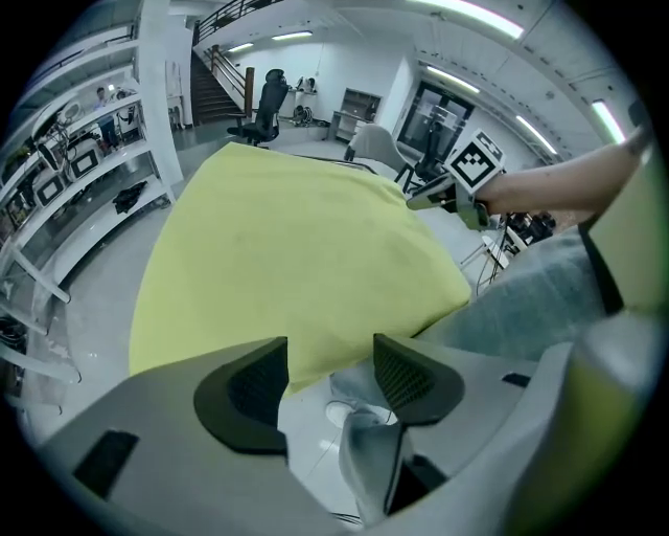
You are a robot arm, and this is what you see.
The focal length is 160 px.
camera range to the spot at <312, 129> ... 2.634 m.
the spot at <440, 203> depth from viewpoint ... 0.257 m.
nearer the camera, the spot at <381, 147> or the spot at <209, 219> ... The spot at <209, 219>.
